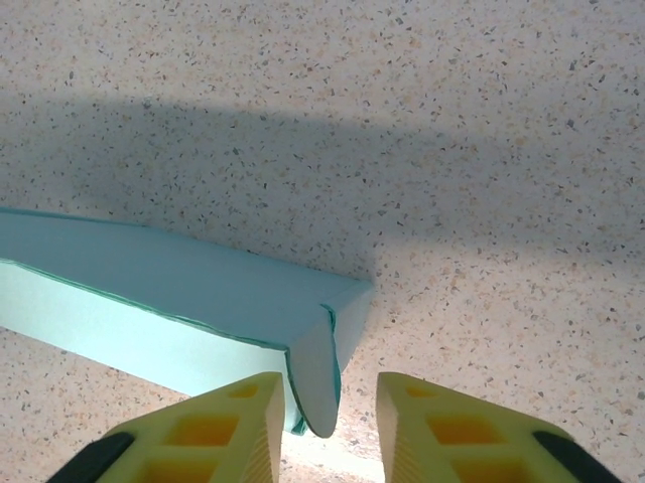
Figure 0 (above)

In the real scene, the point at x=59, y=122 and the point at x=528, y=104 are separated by 300 mm, point to point.
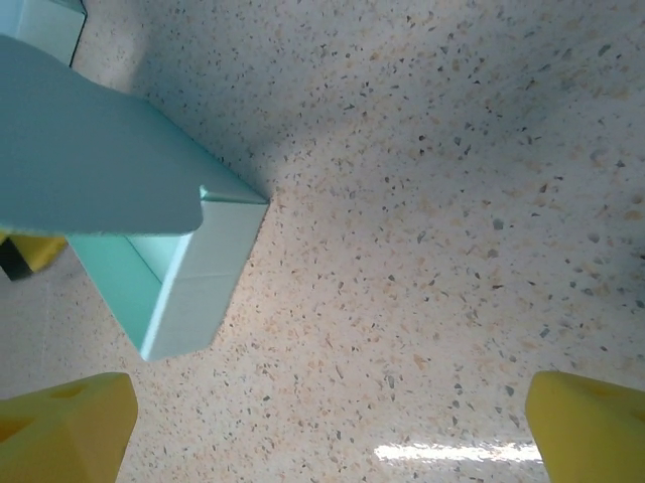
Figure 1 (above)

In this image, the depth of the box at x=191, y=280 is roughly 196 mm.
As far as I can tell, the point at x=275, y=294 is 204 mm from the camera.
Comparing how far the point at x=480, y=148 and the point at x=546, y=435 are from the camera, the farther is the point at x=480, y=148.
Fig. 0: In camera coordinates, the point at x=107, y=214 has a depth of 257 mm.
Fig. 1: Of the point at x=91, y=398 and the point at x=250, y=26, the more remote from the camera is the point at x=250, y=26.
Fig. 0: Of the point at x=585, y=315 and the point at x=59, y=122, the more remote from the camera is the point at x=59, y=122.
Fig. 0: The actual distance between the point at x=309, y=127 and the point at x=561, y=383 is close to 196 mm.
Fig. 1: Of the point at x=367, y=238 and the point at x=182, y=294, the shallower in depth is the point at x=367, y=238.
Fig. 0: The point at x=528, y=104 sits 213 mm from the camera.
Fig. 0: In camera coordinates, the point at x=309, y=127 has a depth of 236 mm.
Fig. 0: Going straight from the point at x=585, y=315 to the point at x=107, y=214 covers 287 mm.
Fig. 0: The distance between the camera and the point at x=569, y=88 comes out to 210 mm.
